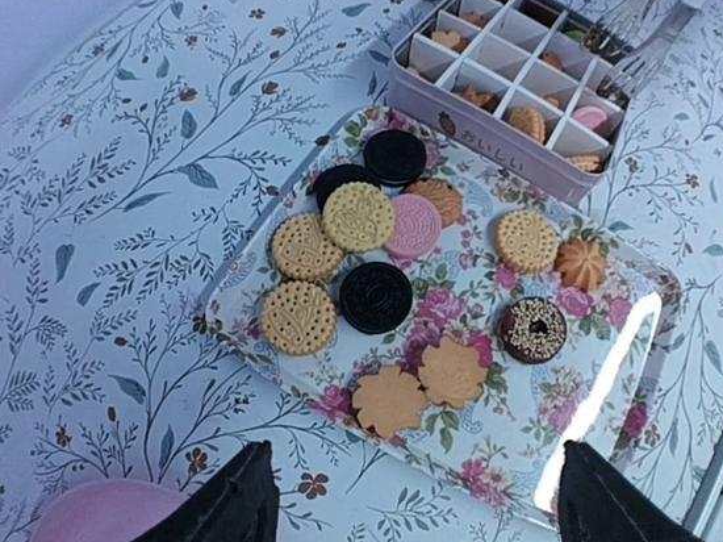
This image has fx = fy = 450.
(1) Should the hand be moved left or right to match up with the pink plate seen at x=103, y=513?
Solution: Left, I think.
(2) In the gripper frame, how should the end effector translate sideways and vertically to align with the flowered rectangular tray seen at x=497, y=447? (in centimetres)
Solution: The sideways and vertical offset from the gripper's axis to the flowered rectangular tray seen at x=497, y=447 is 5.1 centimetres right and 14.4 centimetres down.
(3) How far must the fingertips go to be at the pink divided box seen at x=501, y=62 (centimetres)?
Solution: About 33.3 centimetres.
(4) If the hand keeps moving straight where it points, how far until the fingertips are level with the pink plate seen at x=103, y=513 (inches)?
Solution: Approximately 1.7 inches.
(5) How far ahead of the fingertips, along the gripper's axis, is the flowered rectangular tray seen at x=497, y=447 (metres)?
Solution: The flowered rectangular tray seen at x=497, y=447 is 0.118 metres ahead.
